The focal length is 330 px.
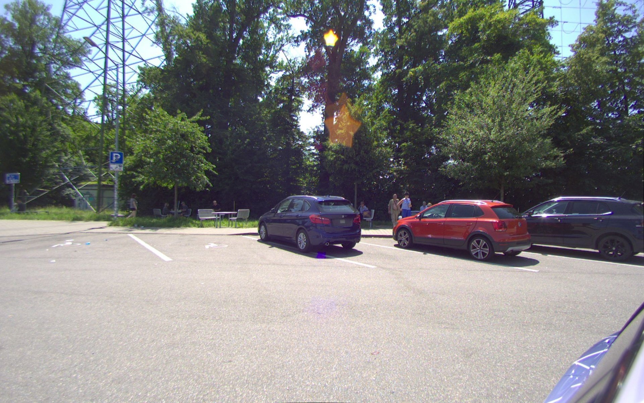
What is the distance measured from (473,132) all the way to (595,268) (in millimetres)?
12463

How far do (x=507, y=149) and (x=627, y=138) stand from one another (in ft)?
41.5

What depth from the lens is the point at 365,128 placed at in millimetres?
18141

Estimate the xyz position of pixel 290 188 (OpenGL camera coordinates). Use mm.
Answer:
(-2415, 754, -29570)

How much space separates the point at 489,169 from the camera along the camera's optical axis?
1733 cm

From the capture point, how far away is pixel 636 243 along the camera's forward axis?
823cm

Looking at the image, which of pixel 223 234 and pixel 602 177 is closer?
pixel 223 234

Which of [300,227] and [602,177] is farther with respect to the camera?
[602,177]

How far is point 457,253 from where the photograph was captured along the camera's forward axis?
9.16 metres

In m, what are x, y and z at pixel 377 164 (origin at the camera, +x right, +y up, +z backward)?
(3.16, 1.73, -17.70)

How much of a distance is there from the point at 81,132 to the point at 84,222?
152ft

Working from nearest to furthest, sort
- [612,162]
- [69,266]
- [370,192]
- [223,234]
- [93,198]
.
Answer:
1. [69,266]
2. [223,234]
3. [612,162]
4. [370,192]
5. [93,198]

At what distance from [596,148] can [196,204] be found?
28.1 metres

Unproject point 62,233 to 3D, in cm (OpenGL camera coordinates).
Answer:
(-1020, -140, -1330)

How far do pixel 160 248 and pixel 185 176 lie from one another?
926 cm

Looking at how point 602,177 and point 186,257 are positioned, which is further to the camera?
point 602,177

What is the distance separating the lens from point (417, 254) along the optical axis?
8.95 metres

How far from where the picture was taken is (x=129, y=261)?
299 inches

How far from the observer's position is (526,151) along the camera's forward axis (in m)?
16.7

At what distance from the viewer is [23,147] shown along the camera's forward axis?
1044 inches

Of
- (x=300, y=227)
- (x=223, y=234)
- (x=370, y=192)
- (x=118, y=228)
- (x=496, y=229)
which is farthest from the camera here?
(x=370, y=192)

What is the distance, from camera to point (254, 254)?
8829 millimetres

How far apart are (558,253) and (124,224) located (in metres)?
17.8
